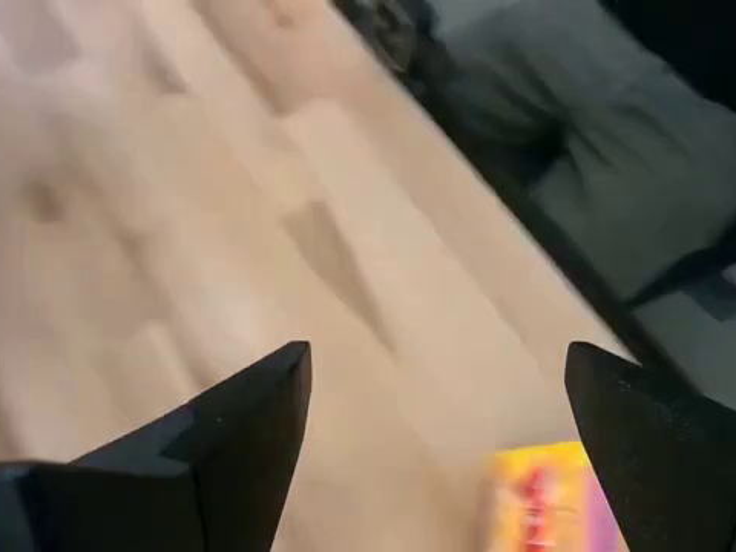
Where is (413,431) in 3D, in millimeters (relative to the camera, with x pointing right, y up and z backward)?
(28, -93, -294)

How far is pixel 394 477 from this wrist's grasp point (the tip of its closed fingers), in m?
0.200

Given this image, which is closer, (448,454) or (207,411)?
(207,411)

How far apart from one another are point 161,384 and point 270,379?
0.798 feet

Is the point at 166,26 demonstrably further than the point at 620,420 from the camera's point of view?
Yes

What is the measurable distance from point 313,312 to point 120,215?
0.474 feet

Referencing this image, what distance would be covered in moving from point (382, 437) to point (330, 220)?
148 mm

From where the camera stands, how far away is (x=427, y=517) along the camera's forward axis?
27.7 cm

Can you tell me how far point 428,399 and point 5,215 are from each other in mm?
296

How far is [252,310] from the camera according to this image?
0.318 metres

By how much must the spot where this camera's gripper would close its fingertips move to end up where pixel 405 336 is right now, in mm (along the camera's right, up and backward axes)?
(7, -19, -208)

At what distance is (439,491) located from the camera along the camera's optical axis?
283mm

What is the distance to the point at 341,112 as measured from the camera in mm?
379

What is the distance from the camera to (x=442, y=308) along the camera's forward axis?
32.5 centimetres

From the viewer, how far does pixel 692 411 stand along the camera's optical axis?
0.230 ft

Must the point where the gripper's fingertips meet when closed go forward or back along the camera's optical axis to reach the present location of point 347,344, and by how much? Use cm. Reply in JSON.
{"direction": "forward", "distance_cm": 20.5}

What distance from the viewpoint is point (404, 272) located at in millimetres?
334

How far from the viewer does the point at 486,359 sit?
0.314 m

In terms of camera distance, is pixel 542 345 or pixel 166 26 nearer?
pixel 542 345

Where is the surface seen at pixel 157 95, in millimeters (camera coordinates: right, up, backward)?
(-154, 133, -375)

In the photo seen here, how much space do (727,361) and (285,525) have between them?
108.8cm

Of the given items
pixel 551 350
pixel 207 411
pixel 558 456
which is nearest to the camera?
pixel 207 411

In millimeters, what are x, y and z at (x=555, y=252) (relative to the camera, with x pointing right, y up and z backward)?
(134, 17, -345)

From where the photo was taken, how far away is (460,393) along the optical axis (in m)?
0.305

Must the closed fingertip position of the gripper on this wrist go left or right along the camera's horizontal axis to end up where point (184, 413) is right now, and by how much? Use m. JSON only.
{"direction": "left", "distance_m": 0.043}

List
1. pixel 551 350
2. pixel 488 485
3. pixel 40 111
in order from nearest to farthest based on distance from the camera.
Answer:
pixel 488 485, pixel 551 350, pixel 40 111

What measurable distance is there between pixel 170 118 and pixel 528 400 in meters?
0.316
